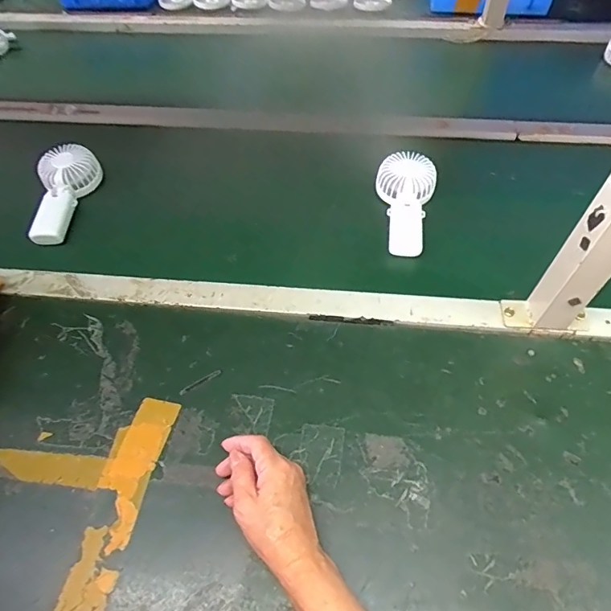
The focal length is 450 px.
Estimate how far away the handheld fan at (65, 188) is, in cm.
69.3
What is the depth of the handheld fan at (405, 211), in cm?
65.4
